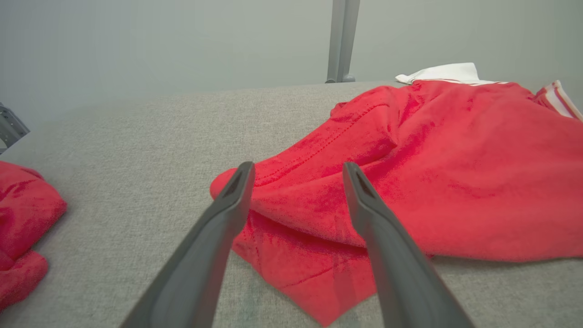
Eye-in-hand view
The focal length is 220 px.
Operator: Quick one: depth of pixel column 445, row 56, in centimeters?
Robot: 66.2 cm
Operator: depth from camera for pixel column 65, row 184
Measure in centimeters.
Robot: 19.9 cm
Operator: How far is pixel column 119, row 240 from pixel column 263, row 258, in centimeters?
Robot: 10.9 cm
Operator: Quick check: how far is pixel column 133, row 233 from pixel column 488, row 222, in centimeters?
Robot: 25.5 cm
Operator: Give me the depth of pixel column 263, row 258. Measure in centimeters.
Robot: 14.5 cm
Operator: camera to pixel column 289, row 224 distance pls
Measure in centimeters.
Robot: 15.1 cm
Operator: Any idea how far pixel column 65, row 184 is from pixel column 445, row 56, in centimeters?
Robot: 88.8 cm
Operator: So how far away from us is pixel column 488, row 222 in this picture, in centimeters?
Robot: 15.0 cm
